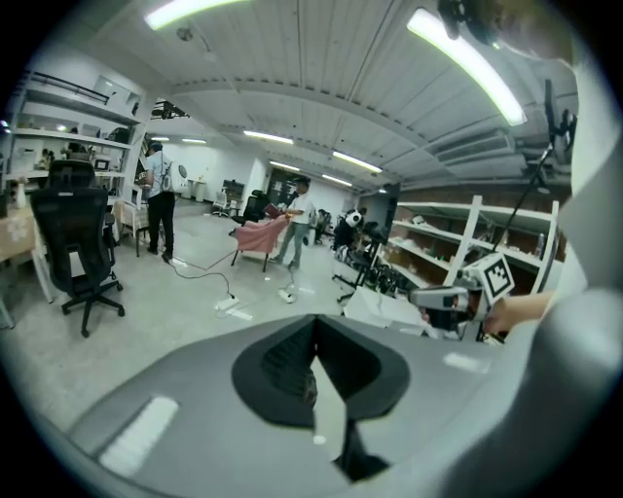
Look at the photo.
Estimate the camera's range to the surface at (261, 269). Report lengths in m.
2.254 m

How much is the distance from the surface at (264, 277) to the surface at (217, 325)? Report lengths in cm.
104.5 cm

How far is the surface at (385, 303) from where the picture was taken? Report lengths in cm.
155.7 cm

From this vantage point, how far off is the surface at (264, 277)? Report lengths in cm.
206.9 cm

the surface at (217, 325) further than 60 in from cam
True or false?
false

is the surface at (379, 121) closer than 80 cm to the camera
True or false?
false

